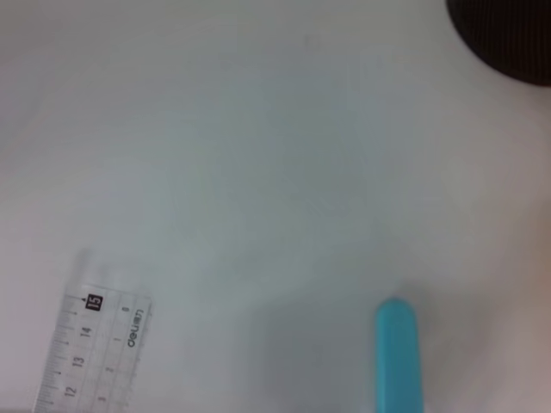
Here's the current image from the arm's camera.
Q: How much distance separates the camera from point x=139, y=101? A rough figure will do.
A: 8 inches
Q: If you measured straight from point x=13, y=242 to point x=393, y=13 with a ruler, what would you get? A rough figure will do.
A: 7 inches
Q: What's the depth to point x=393, y=13? A rough figure will do.
A: 9 inches
Q: Compute the depth of point x=182, y=332 in camera coordinates. A rough figure will do.
A: 7 inches
Q: What distance is point x=167, y=38 from the camera at? A rough figure will do.
A: 8 inches
